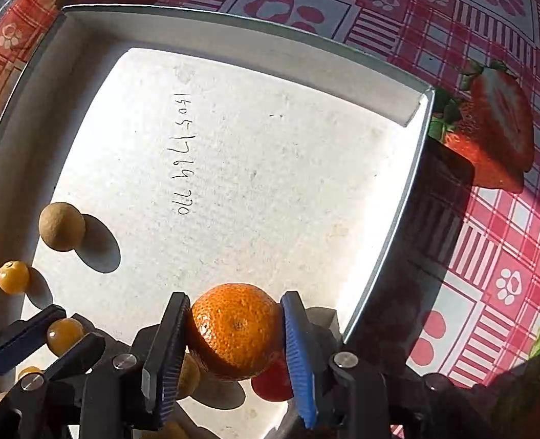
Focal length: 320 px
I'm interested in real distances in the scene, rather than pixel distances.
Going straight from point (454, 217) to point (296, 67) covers 10 centimetres.
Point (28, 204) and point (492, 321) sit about 28 centimetres from each other.
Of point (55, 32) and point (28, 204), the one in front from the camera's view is point (55, 32).
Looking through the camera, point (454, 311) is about 13 centimetres away.
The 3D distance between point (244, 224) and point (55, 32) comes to 16 centimetres.
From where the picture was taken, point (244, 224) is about 14 centimetres away.
